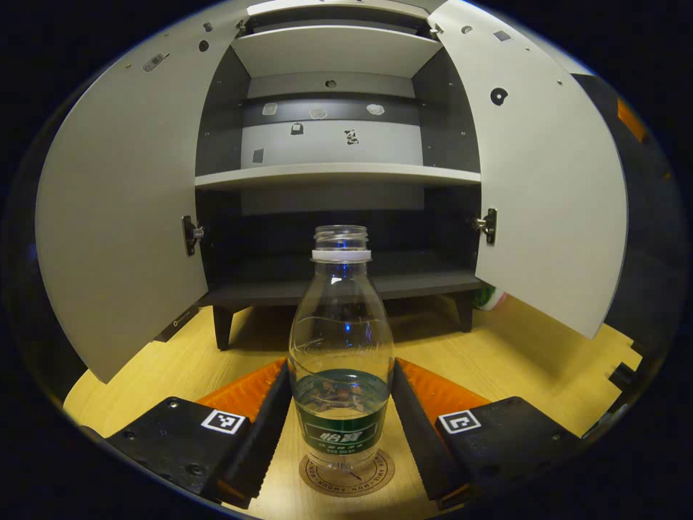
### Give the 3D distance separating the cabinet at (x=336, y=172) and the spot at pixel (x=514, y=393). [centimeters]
46.4 cm

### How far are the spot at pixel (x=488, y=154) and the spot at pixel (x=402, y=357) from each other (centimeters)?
41.3 cm

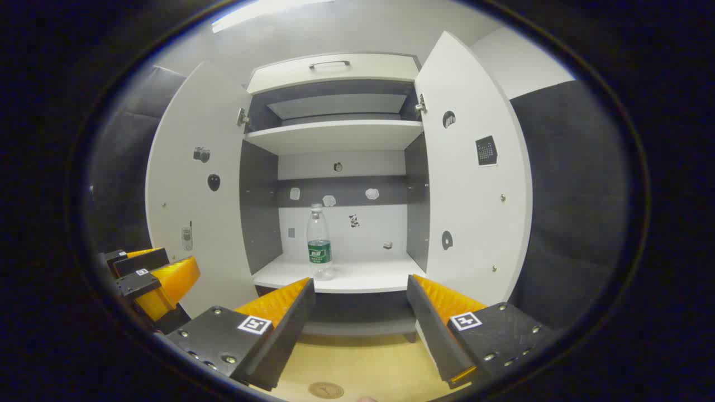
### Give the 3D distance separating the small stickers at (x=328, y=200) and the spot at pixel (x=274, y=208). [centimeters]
20.7 cm

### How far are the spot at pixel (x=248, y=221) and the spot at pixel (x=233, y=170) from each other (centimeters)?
17.0 cm

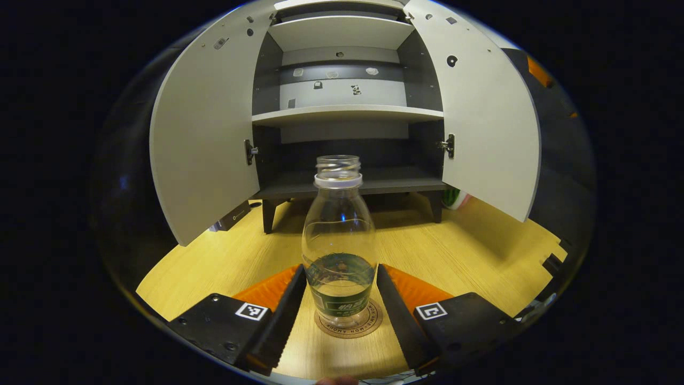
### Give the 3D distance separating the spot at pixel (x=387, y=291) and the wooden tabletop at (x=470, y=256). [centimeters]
32.1 cm

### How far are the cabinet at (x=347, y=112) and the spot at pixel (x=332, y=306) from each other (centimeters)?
38.4 cm

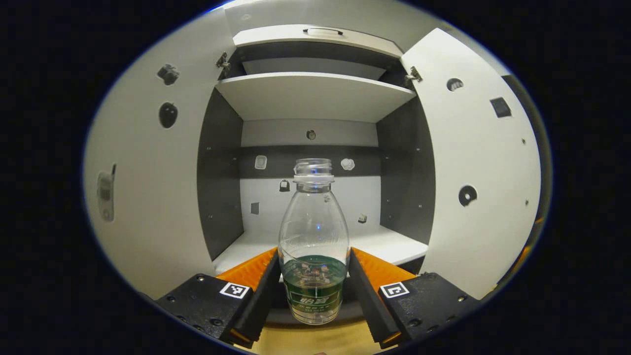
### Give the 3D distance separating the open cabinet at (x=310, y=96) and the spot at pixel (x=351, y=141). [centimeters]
24.5 cm

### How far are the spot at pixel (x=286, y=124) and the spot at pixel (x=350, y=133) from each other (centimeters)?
23.0 cm

